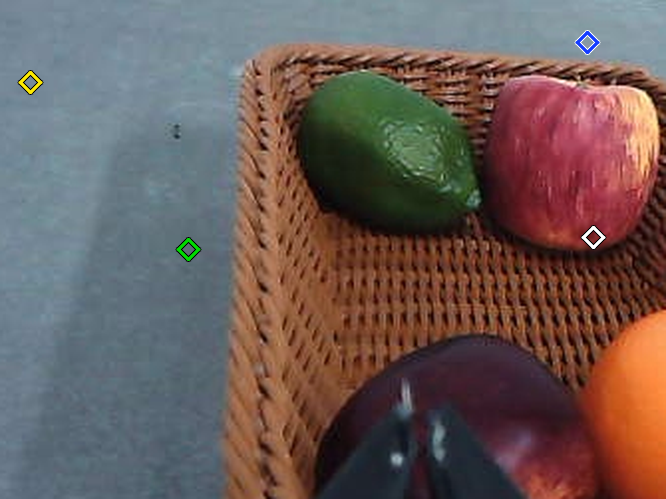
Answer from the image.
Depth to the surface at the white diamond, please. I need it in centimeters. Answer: 34.5 centimeters.
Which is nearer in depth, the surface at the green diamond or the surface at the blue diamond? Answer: The surface at the green diamond.
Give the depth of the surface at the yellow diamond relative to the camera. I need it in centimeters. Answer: 50.2 centimeters.
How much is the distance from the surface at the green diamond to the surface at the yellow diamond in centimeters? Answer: 18.3 centimeters.
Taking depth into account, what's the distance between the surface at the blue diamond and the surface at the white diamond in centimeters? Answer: 33.4 centimeters.
